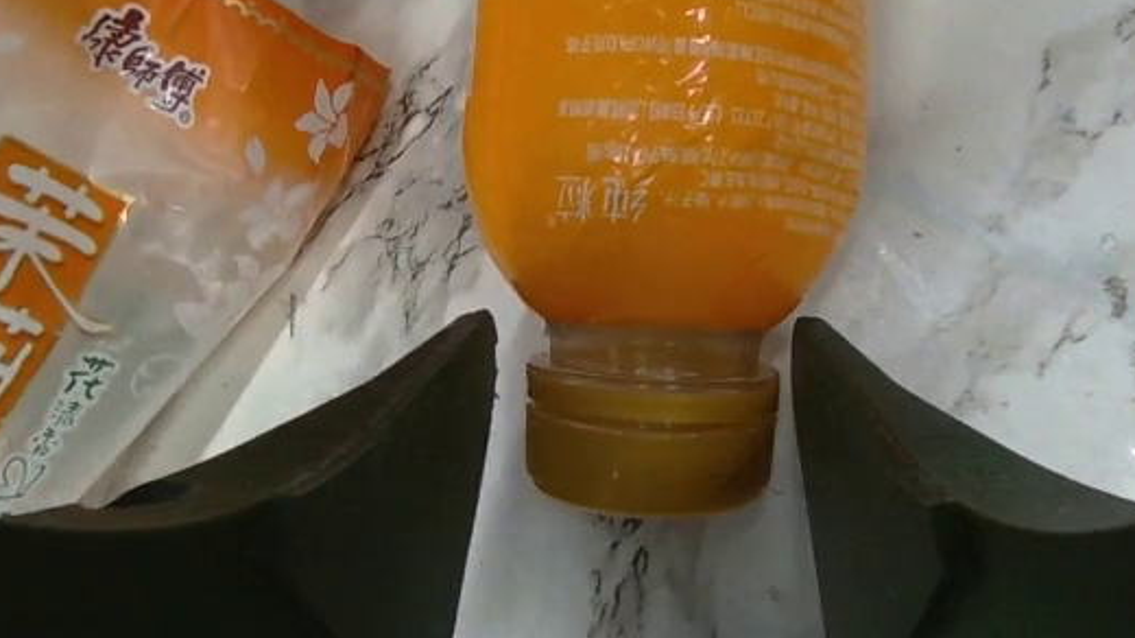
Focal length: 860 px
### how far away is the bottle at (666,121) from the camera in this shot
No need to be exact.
11 cm

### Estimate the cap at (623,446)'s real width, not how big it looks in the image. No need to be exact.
2 cm

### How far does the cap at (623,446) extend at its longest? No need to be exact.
4 cm

